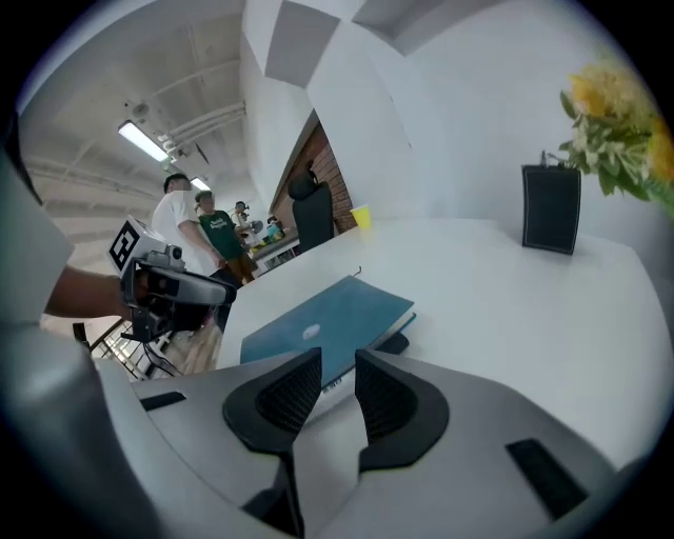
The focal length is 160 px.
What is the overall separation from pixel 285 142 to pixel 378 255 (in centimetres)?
138.4

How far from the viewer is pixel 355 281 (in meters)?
0.250

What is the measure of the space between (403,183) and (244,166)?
4.969 m

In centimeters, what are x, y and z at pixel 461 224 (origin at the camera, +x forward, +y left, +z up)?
(30.5, -28.3, 10.7)

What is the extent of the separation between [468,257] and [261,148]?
98.77 inches

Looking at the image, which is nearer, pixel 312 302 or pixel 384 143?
pixel 312 302

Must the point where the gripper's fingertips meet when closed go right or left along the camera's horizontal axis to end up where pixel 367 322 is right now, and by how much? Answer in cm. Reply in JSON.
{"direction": "right", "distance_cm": 3.7}

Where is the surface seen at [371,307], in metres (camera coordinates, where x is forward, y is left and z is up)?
(0.182, -0.038, -0.043)

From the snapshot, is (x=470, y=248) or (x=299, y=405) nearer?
(x=299, y=405)

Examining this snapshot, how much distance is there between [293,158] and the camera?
4.078 ft

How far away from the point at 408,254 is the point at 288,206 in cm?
273.4

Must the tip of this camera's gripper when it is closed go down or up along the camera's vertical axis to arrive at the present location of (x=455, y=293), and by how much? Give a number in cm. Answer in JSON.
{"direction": "up", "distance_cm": 2.7}

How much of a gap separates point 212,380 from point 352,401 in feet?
0.341

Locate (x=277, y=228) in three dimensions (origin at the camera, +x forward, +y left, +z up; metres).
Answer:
(1.607, 0.662, 0.454)

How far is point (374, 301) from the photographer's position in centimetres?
18.9

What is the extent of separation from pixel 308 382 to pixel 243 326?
9.96 inches

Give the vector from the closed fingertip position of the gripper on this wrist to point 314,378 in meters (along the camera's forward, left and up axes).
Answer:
(-0.011, 0.010, -0.020)

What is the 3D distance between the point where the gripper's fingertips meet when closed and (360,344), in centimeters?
4.8

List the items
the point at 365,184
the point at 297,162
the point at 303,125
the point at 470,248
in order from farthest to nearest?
the point at 297,162
the point at 303,125
the point at 365,184
the point at 470,248

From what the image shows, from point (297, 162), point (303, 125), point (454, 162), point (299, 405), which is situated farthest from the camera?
point (297, 162)

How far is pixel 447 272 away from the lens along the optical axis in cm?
19.8

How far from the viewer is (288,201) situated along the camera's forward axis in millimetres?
2392

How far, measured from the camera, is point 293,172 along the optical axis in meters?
1.566

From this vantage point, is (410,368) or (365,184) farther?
(365,184)

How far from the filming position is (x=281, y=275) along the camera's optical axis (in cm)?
46.1

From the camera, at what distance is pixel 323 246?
55.7cm

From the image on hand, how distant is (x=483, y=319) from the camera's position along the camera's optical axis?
117 mm
